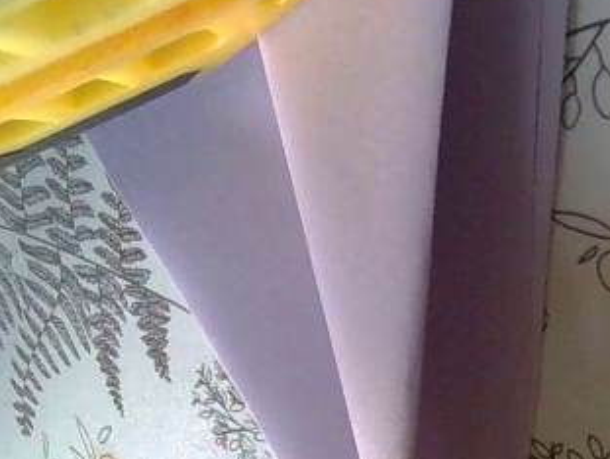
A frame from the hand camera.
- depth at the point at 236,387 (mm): 124
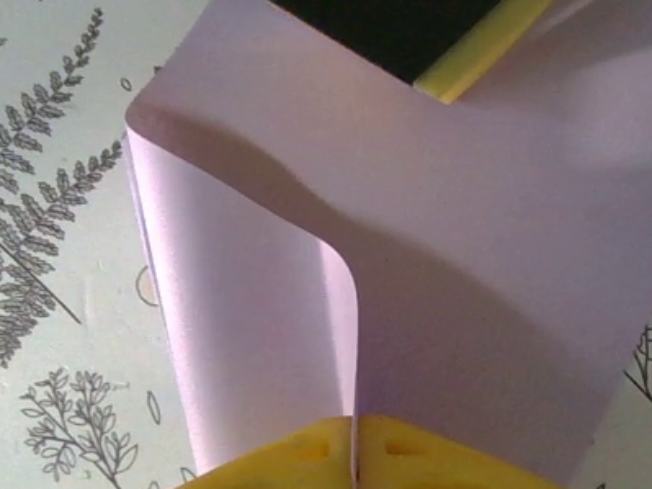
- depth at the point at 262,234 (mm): 116
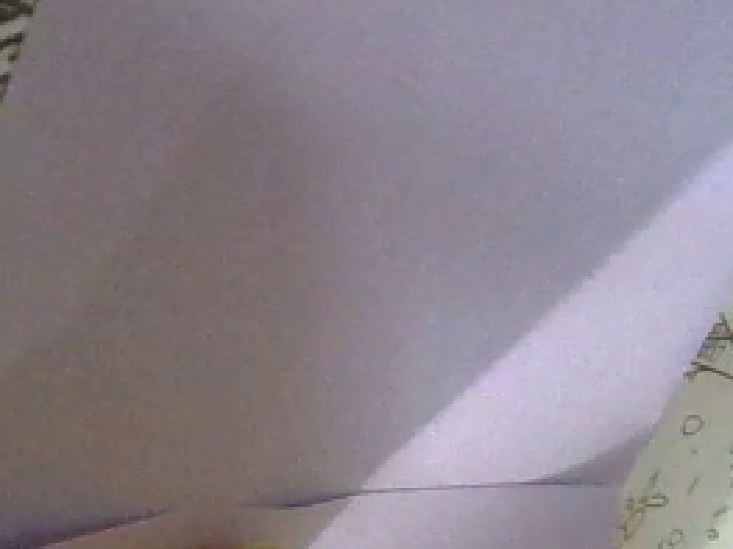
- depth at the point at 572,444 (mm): 130
